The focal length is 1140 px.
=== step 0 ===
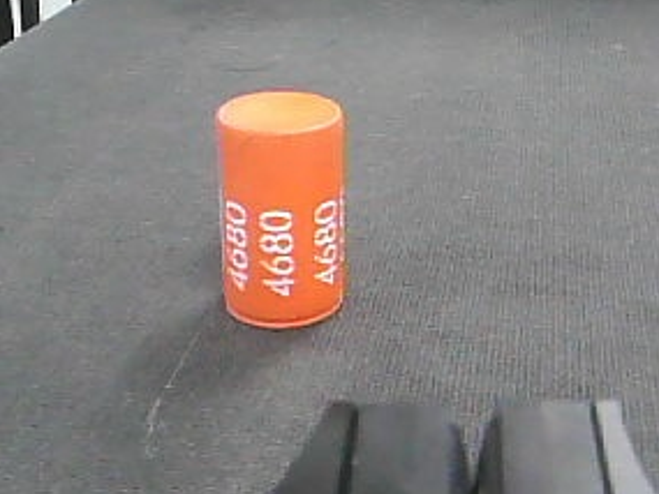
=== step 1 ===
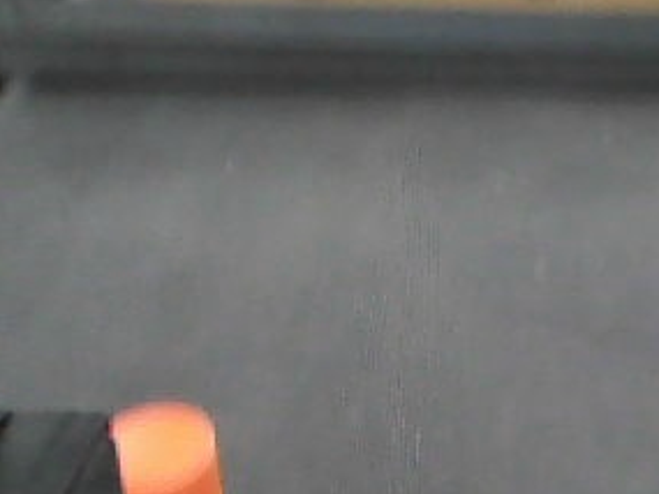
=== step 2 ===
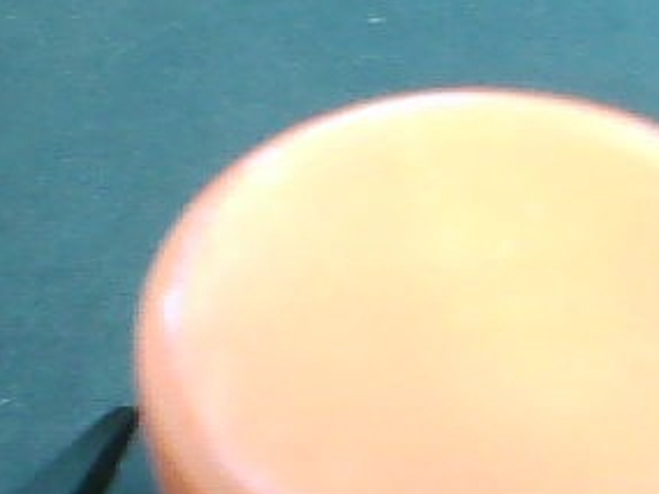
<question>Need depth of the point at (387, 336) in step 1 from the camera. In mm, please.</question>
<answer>632 millimetres</answer>
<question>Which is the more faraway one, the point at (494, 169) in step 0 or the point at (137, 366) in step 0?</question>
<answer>the point at (494, 169) in step 0</answer>
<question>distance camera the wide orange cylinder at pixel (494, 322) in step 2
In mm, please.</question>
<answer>83 millimetres</answer>
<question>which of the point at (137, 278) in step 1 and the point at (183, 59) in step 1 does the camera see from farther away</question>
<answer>the point at (183, 59) in step 1</answer>
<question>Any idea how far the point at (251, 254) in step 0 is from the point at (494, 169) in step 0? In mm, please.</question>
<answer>190 millimetres</answer>
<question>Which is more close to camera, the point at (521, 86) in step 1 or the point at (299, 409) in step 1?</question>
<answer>the point at (299, 409) in step 1</answer>
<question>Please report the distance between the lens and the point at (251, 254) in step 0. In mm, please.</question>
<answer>417 millimetres</answer>
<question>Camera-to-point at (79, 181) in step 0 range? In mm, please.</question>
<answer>553 millimetres</answer>
